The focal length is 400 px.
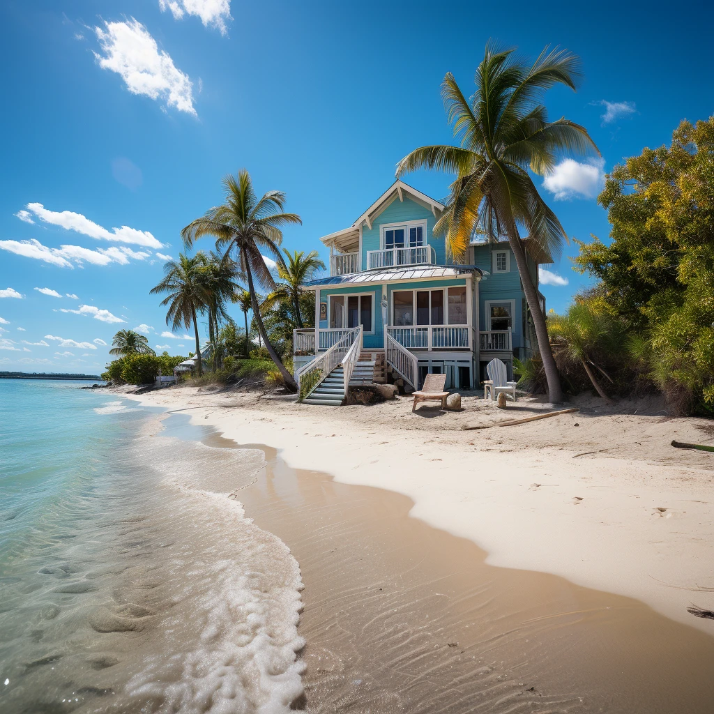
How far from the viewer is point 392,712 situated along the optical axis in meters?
1.69

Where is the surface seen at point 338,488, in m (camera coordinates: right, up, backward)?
(-0.23, -1.64, -5.00)

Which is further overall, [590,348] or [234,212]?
[234,212]

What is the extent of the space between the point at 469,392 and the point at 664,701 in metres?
12.8

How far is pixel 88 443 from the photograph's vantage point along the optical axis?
380 inches

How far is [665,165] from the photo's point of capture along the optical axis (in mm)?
9867

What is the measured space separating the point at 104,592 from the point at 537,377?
1154 centimetres

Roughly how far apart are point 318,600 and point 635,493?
3238 mm

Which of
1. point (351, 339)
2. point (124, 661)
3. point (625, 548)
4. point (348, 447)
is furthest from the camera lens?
point (351, 339)

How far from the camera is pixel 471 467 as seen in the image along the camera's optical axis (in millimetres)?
5332

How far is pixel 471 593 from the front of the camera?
8.30ft

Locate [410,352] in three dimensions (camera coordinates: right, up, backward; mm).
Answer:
(2080, 177, -15609)

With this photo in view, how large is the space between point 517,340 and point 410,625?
17.8 m

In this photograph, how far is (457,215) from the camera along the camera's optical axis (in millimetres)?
12422

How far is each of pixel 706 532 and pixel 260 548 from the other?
344 cm

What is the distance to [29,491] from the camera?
5.87 metres

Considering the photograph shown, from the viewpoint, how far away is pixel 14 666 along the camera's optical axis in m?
2.20

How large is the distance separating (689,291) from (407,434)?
19.2ft

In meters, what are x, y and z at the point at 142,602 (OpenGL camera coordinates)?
(-1.44, -1.65, -2.69)

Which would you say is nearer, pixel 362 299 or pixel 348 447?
pixel 348 447

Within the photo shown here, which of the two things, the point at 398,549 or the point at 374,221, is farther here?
the point at 374,221

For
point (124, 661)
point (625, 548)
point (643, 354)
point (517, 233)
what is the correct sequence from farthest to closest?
1. point (517, 233)
2. point (643, 354)
3. point (625, 548)
4. point (124, 661)

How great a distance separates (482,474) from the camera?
4.95 metres
